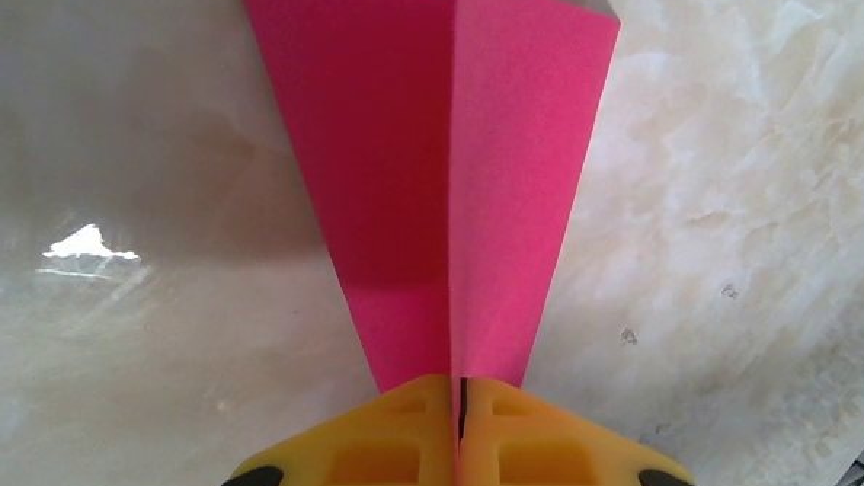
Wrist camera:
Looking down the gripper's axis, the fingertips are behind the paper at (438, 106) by 3.5 cm.
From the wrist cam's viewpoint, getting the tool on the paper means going up.
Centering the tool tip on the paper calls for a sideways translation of 0.4 cm left.
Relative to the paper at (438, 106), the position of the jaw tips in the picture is lower.
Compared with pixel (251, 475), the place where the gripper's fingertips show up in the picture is higher.
